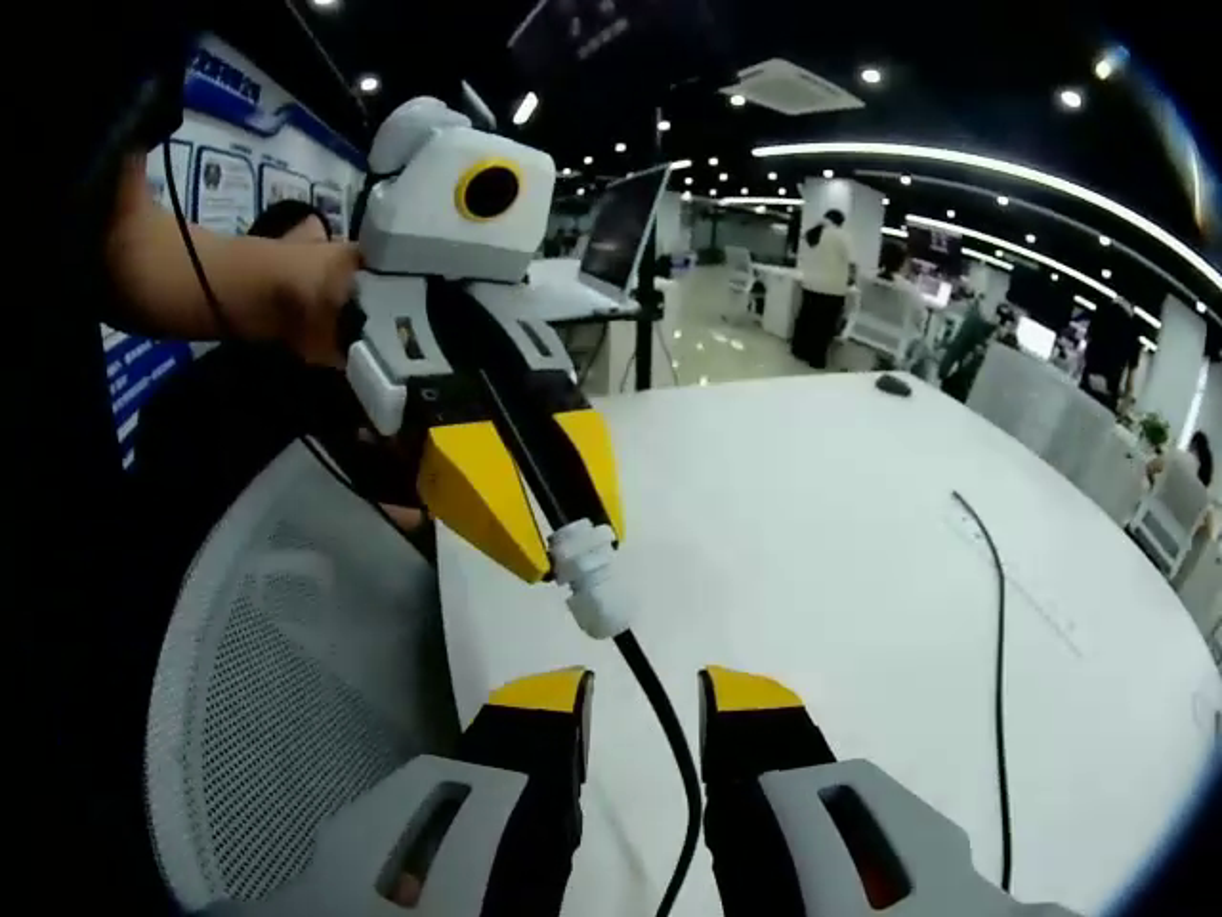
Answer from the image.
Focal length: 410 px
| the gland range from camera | 0.104 m |
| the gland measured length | 0.033 m |
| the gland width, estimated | 0.016 m |
